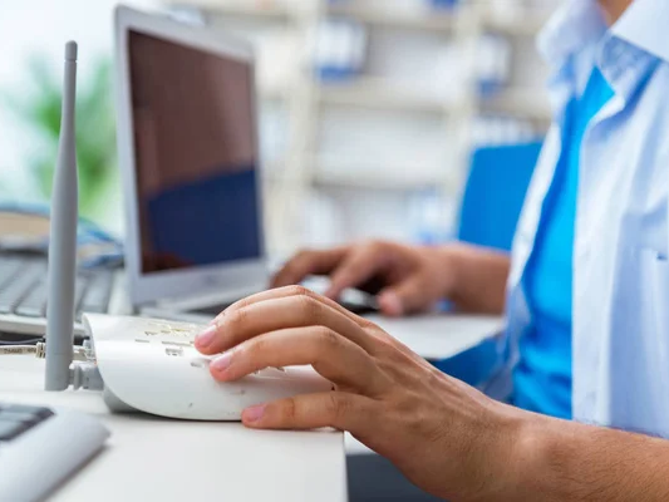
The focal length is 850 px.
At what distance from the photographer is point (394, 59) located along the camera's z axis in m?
4.27

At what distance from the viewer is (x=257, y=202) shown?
4.80ft

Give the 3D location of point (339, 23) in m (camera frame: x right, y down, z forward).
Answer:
(0.02, -1.08, 4.03)

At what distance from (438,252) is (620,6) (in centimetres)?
49

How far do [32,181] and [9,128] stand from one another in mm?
330

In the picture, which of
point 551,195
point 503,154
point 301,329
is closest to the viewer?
point 301,329

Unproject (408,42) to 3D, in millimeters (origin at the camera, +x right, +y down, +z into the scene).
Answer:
(368, -1040, 4257)

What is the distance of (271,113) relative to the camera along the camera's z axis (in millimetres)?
4183

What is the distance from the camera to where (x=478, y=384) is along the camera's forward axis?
117 cm

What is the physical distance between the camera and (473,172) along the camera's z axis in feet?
7.18

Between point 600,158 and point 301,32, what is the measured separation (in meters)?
3.14

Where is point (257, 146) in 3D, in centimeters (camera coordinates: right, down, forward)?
(-13, -18, 144)

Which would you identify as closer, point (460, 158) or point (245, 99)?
point (245, 99)

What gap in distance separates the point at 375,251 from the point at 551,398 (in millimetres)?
357

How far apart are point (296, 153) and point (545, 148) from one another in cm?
285

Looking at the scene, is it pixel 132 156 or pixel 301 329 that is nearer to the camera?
pixel 301 329

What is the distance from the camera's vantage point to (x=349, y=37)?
398 centimetres

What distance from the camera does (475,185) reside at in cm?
218

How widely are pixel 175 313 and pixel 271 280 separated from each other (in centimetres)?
30

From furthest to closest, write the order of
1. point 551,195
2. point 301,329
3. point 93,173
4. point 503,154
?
point 93,173
point 503,154
point 551,195
point 301,329

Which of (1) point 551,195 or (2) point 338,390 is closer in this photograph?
(2) point 338,390

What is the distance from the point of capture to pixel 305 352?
1.83 ft

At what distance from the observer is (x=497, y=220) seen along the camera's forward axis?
213cm
